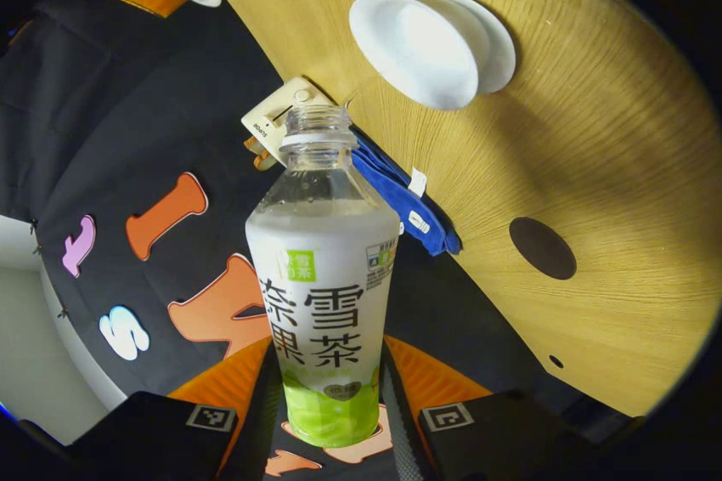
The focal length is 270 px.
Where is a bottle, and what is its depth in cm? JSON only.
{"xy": [322, 226], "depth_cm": 8.1}
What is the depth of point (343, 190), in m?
0.091
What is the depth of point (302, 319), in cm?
9.1
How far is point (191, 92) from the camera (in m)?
0.587
